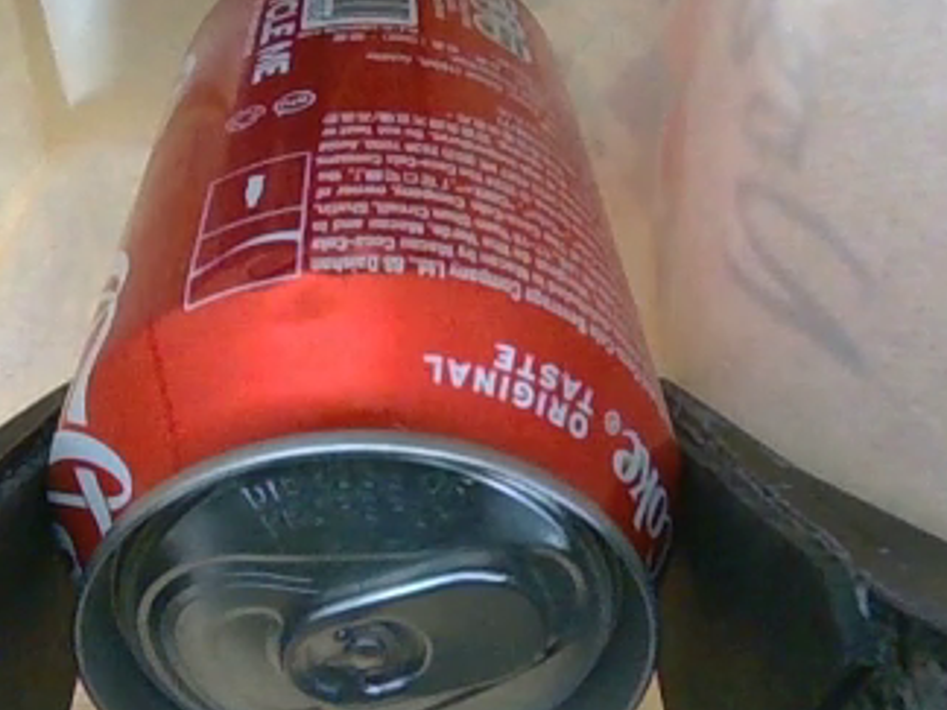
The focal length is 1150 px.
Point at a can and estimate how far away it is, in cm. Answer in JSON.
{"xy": [360, 466], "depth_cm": 9.5}
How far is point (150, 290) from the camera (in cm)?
11.0
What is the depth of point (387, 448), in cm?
9.3
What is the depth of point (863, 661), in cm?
8.0
